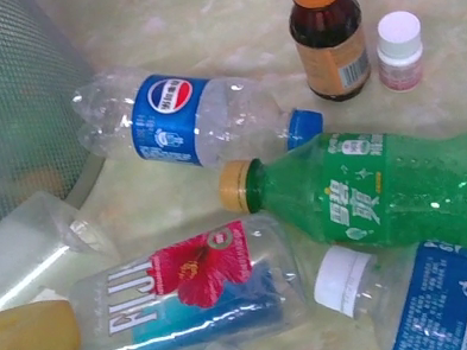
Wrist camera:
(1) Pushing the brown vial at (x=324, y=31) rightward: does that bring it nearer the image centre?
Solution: no
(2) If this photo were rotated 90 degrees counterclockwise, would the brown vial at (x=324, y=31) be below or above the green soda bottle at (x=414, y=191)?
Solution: below
